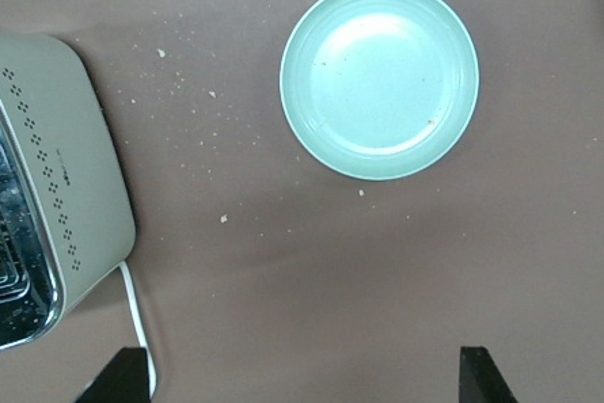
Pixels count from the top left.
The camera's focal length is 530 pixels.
1. Tell me the along-axis distance from the gripper's tips to the blue plate near (379, 64).
a: 15.3 inches b: 8.5 inches
a
2. Tell me the along-axis distance from the gripper's tips to the toaster.
a: 8.5 inches b: 4.0 inches
a
3. Relative to the gripper's current aim, how far over and up or down is the toaster?
a: 8.8 inches right, 0.0 inches up b: 8.8 inches left, 0.0 inches up
b
4. Relative to the TCP, is the blue plate near (379, 64) off to the right?
a: No b: Yes
b
5. Vertically, in the tool's frame, how far is it from the tool tip's line to the blue plate near (379, 64)?
a: 4.9 inches up b: 4.9 inches down
a
